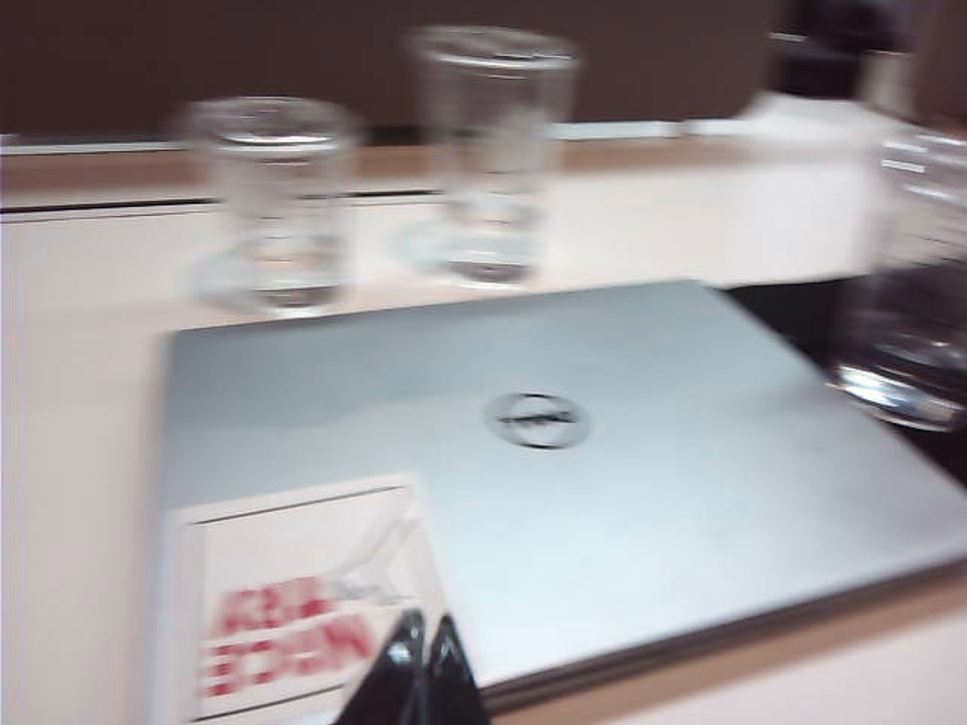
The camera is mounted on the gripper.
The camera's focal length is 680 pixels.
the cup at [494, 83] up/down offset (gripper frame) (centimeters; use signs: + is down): -3.1
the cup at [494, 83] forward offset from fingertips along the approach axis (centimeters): 34.6
